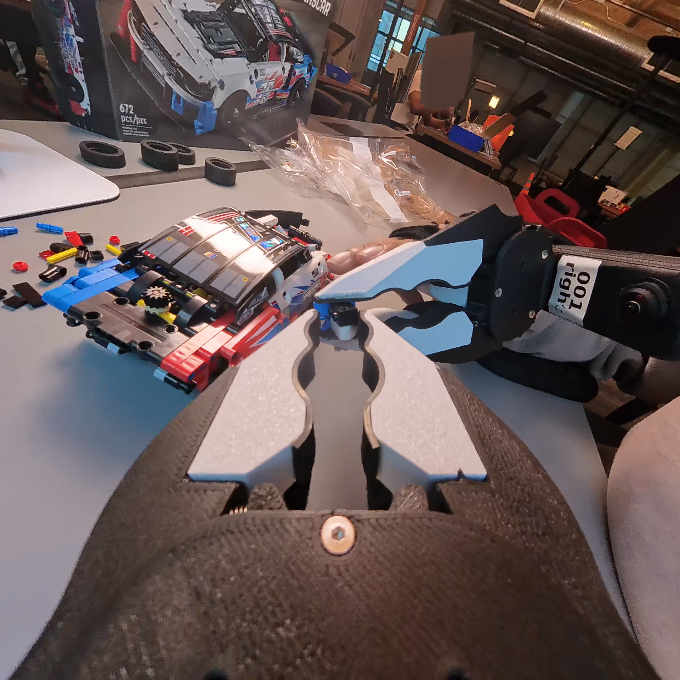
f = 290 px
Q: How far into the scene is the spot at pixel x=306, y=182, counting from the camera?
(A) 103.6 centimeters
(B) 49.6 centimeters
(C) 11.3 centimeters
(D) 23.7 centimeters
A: (B) 49.6 centimeters
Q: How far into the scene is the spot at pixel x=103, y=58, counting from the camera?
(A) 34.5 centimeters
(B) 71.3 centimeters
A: (A) 34.5 centimeters
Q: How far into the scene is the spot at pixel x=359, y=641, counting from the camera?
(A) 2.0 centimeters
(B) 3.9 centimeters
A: (B) 3.9 centimeters
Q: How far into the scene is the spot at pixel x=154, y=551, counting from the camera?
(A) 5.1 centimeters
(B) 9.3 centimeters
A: (A) 5.1 centimeters
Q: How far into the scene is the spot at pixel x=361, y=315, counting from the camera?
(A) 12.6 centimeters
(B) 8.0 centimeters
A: (A) 12.6 centimeters
